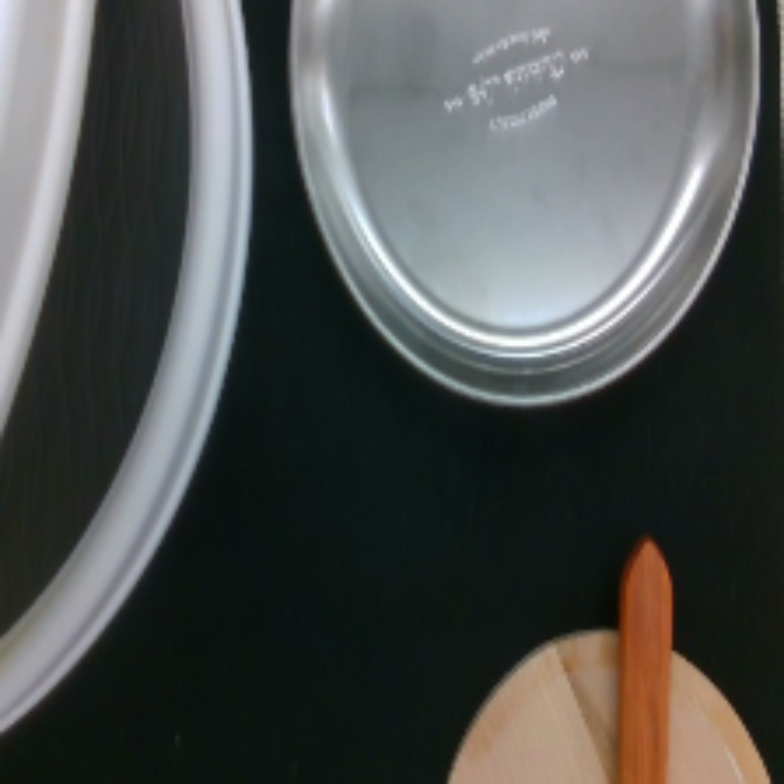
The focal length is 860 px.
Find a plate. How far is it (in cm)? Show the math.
Pixel: (526, 176)
Opposite edges: (313, 203), (736, 203)
Span in pixels = 736 - 313 = 423 px
True span ≈ 15.6 cm
Distance = focal length · true span / span in pixels = 860 · 15.6 / 423 = 31.7 cm
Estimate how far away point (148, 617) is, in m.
0.317
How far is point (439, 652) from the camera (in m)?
0.316
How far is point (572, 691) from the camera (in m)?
0.313
